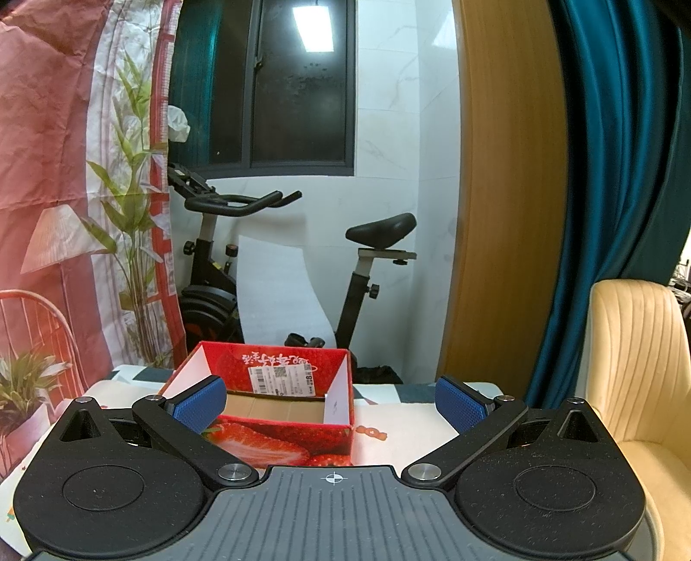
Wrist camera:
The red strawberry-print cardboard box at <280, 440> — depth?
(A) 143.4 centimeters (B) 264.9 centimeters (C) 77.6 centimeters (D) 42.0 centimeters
(D) 42.0 centimeters
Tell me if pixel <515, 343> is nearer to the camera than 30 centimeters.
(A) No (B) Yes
(A) No
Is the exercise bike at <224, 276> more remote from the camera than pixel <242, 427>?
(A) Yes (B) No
(A) Yes
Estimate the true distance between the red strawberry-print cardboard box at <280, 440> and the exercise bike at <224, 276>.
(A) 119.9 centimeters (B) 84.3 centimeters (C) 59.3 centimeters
(B) 84.3 centimeters
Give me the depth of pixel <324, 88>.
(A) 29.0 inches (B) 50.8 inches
(B) 50.8 inches
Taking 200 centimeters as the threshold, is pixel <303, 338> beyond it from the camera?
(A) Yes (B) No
(B) No
